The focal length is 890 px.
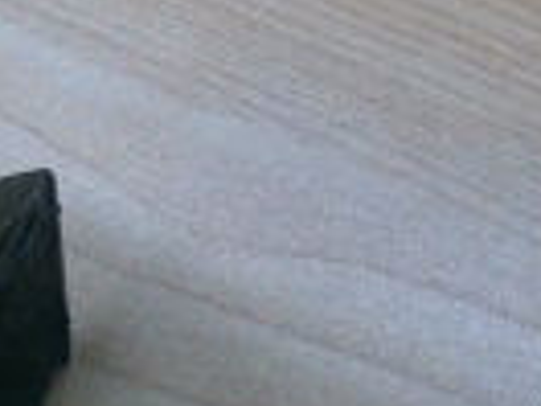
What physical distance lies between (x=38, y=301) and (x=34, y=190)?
0.035ft

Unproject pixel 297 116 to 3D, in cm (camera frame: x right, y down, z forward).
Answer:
(0.4, -1.2, 12.0)

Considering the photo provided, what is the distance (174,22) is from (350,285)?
0.154 feet

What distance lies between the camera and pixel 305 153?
0.117 metres

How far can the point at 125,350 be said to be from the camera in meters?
0.106

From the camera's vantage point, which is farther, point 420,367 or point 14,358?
point 420,367

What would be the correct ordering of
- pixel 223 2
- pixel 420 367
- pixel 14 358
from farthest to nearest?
pixel 223 2 > pixel 420 367 > pixel 14 358

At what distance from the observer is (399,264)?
110mm

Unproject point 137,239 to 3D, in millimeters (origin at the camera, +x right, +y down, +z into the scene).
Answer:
(-17, 5, 113)

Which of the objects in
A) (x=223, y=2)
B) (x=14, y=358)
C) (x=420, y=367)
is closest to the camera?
(x=14, y=358)

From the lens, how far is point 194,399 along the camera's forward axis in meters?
0.103

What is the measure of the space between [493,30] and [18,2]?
2.72 inches

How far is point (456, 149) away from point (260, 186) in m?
0.027

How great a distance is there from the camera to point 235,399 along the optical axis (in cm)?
10.3

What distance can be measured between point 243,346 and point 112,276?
1.9cm

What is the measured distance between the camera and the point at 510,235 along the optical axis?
0.111 metres

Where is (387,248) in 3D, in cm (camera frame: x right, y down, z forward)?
(1.5, 0.6, 11.1)

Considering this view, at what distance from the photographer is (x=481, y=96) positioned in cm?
12.1

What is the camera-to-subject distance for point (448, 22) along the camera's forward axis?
126 mm

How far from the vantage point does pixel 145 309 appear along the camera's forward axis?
10.8cm

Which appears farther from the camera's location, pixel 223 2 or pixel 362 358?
pixel 223 2

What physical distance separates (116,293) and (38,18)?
0.045m

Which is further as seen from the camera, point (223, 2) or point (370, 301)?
point (223, 2)
